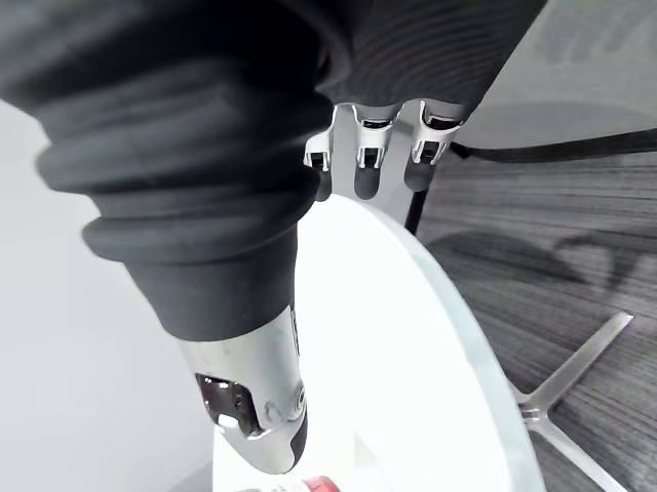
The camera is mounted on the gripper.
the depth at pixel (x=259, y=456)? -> about 72 mm
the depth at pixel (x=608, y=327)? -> about 527 mm
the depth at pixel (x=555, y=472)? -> about 555 mm
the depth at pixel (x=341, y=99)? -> about 91 mm
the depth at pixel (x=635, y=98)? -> about 362 mm
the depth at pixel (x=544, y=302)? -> about 626 mm
